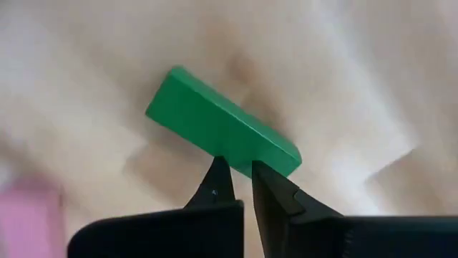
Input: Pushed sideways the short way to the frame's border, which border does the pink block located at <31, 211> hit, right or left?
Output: left
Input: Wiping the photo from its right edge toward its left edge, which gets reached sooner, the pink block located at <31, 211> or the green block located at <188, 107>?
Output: the green block
